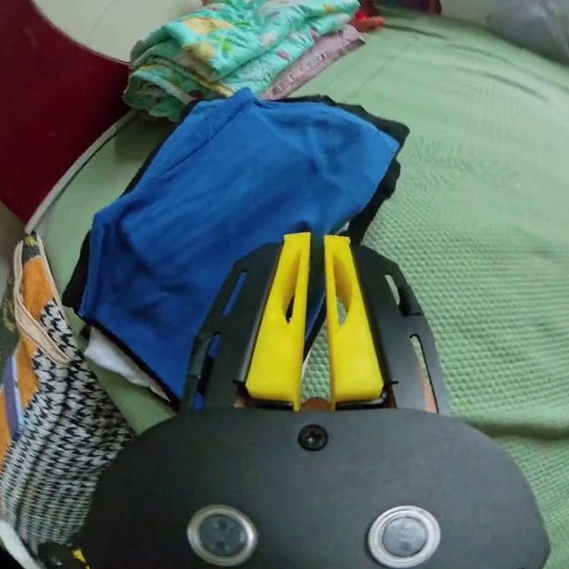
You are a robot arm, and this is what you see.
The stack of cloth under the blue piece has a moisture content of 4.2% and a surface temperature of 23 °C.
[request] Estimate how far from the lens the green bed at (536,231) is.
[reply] Maybe 18.5 cm.
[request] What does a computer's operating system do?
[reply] It manages the computer's hardware and provides services that let other programs run.
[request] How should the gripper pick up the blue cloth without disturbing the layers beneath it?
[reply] Pinch only the top layer gently near an edge and lift it slowly straight up.
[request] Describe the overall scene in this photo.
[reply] A black gripper with two yellow finger inserts is held over a bed or similar surface covered in textured green fabric. A stack of cloth items with a blue one on top lies in front of it, and folded patterned fabric sits further back. A multicoloured patterned cloth is at the left edge.
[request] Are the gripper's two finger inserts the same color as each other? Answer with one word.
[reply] Yes
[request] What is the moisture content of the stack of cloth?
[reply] 4.2%
